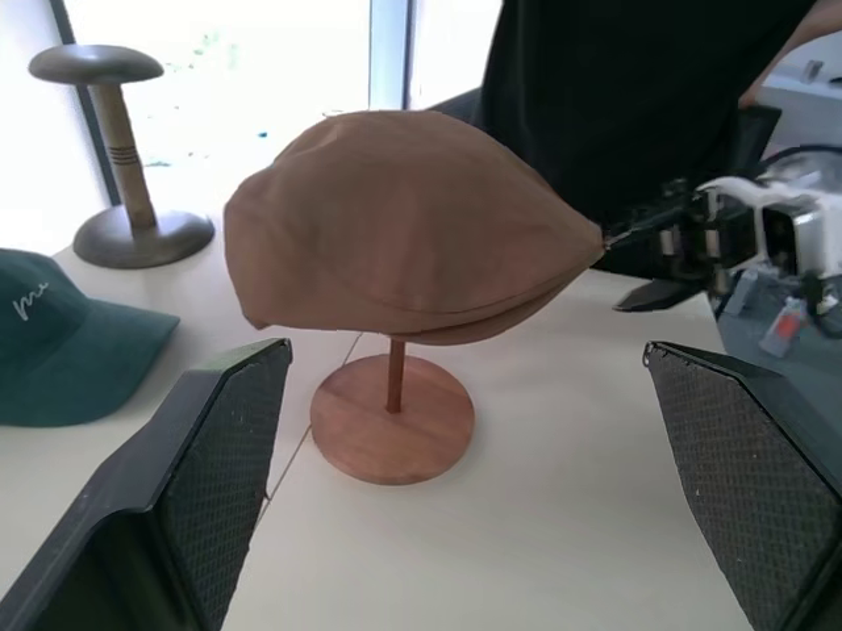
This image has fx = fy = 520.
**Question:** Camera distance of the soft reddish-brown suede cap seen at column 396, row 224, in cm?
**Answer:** roughly 27.2 cm

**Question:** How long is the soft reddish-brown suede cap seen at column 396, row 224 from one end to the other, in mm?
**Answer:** roughly 211 mm

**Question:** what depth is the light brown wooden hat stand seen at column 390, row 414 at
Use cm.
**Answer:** roughly 43.2 cm

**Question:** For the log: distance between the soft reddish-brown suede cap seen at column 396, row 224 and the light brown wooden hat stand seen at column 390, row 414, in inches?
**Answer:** roughly 8.1 in

